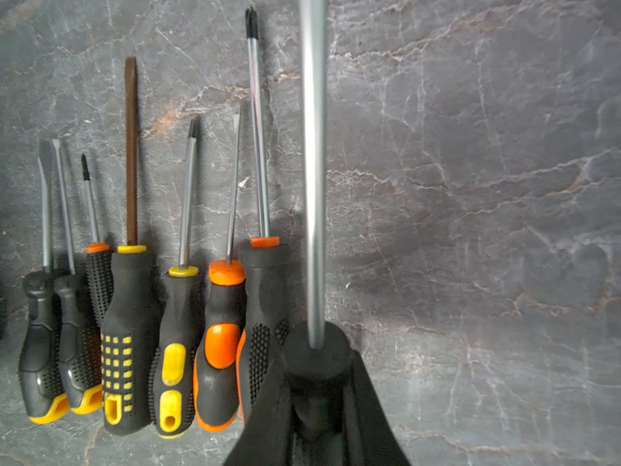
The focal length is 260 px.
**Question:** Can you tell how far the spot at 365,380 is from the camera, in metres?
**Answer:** About 0.079 m.

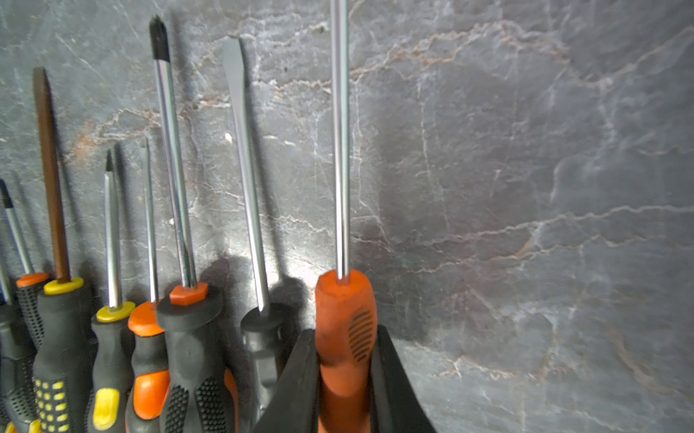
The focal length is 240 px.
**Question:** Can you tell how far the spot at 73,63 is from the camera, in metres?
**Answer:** About 0.109 m.

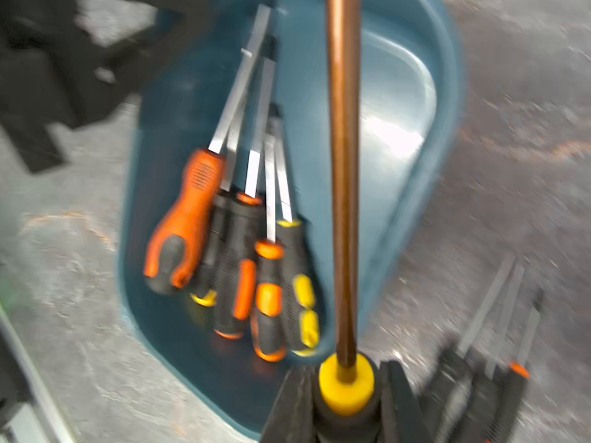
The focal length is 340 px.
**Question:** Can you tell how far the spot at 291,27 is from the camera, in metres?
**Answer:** About 0.212 m.

